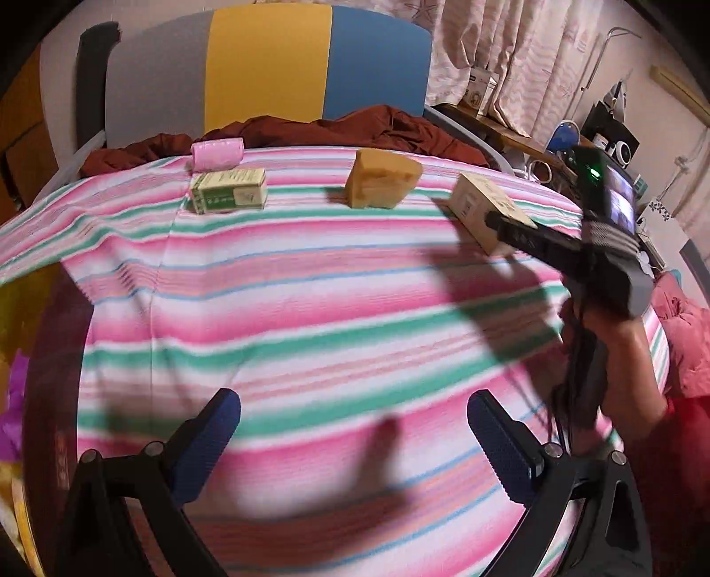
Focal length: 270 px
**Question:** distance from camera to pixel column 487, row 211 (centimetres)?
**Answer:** ~25.6 cm.

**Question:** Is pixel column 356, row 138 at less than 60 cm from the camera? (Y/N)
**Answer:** Y.

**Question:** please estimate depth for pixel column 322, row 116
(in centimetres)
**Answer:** ~71.8 cm.

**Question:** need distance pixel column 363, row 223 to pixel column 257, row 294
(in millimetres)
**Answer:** ~128 mm.

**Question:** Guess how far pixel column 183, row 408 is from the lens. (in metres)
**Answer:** ~0.128 m.

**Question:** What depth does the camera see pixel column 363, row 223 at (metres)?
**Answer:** ~0.255 m.

